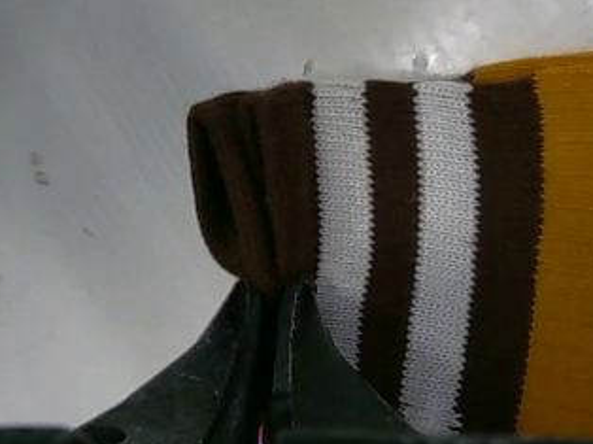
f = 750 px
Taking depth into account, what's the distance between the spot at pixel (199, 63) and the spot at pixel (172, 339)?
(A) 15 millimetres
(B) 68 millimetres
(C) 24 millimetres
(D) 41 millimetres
(B)
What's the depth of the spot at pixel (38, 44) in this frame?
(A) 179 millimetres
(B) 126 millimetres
(A)
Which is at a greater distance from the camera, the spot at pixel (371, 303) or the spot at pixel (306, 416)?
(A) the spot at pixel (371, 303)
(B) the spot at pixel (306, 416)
(A)
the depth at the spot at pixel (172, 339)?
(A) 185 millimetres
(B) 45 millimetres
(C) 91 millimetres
(A)
